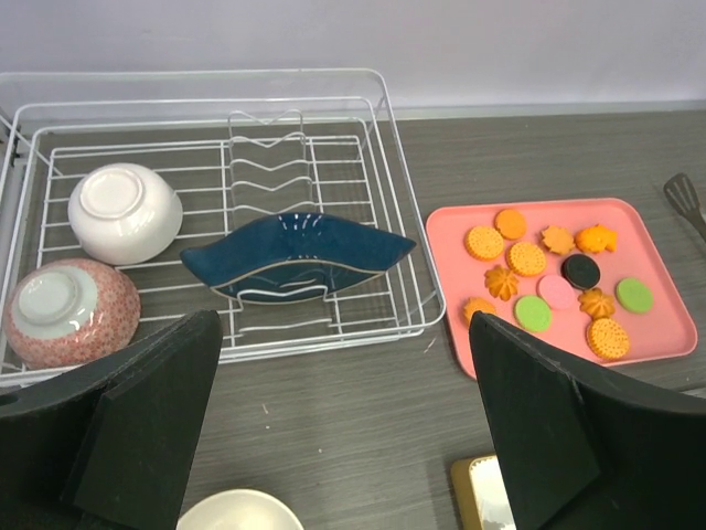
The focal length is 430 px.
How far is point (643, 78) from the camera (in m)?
0.672
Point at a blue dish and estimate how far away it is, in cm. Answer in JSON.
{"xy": [285, 258], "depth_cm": 35.5}
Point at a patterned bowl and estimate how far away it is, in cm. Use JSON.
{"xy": [72, 314], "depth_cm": 37.0}
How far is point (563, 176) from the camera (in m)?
0.612
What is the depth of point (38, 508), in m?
0.066
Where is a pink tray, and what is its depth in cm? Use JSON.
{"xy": [663, 334], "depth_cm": 51.8}
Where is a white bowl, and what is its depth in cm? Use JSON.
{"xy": [126, 214], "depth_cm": 41.3}
